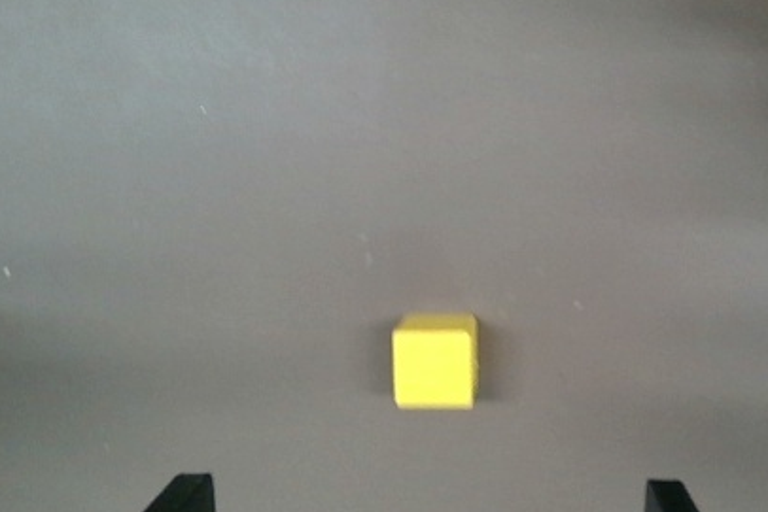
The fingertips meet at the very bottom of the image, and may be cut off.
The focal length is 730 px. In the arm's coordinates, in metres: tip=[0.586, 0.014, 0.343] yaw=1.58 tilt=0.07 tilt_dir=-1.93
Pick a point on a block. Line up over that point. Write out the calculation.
Block: pixel (436, 365)
Where the gripper would land: (499, 273)
Offset right in the picture: about -0.038 m
Offset up in the picture: about -0.052 m
Picture right, in the arm's axes = (cos(yaw), sin(yaw)) = (cos(1.58), sin(1.58)) = (-0.009, 1.000)
Picture up, in the arm's axes = (-sin(yaw), cos(yaw)) = (-1.000, -0.009)
Move = offset right * picture right + offset up * picture up = -0.038 * (-0.009, 1.000) + (-0.052) * (-1.000, -0.009) = (0.052, -0.038) m
New position = tip + move = (0.586, 0.014) + (0.052, -0.038) = (0.638, -0.024) m
Distance to move = sqrt(0.052^2 + (-0.038)^2) = 0.064 m
Lined up before moving (within 0.02 m)? 0.064 >= 0.02, so no
